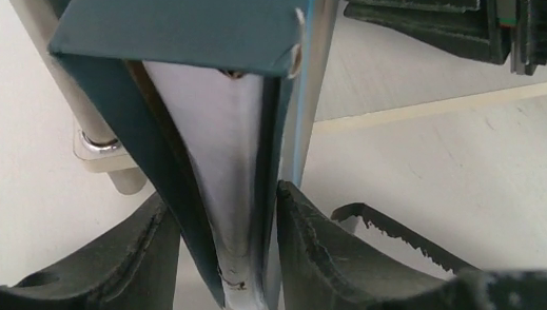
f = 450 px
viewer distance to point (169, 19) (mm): 80
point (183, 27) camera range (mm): 79
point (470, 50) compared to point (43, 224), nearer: point (470, 50)
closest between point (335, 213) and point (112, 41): point (112, 41)
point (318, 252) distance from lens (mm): 89
